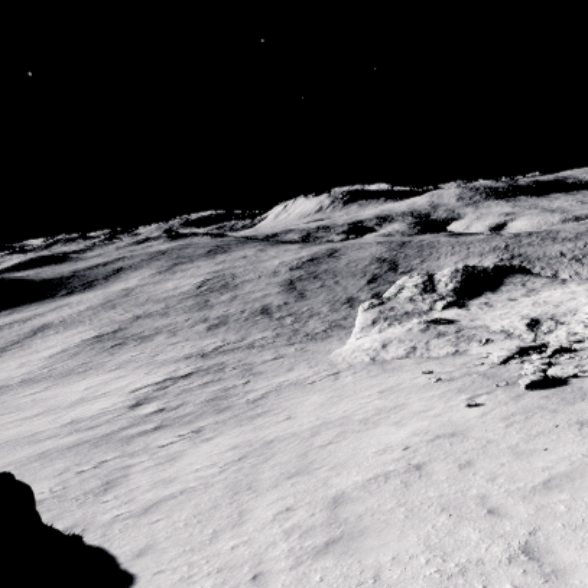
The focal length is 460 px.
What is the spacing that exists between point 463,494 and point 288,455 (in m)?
6.03

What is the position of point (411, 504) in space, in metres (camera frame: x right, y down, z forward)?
(2.21, 3.97, 9.55)

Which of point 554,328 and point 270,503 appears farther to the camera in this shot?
point 554,328

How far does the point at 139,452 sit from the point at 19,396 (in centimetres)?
2714

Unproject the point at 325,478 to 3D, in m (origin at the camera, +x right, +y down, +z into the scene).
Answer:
(0.74, 4.39, 11.88)

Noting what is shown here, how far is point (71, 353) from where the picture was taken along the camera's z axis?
57818 mm

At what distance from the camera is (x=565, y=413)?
42.0 ft

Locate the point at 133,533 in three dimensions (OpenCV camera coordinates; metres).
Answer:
(-3.64, 5.33, 11.04)

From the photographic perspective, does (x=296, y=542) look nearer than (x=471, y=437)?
Yes

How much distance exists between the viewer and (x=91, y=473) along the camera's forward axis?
16.9m

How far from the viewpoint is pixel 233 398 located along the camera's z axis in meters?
25.9

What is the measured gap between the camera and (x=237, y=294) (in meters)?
78.0

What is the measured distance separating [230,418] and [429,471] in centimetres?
1196

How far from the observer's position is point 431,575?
23.6ft

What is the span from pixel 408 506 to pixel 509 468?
2.38m

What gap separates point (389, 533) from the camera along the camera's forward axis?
8.63m

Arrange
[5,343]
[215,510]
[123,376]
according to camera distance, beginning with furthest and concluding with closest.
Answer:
[5,343], [123,376], [215,510]

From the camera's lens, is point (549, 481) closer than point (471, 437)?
Yes

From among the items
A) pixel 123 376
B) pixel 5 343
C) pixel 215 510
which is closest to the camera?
pixel 215 510

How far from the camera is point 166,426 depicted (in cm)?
2191

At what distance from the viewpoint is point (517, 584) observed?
659 cm

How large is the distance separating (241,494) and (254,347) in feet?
108

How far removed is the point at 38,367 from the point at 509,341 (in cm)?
4906
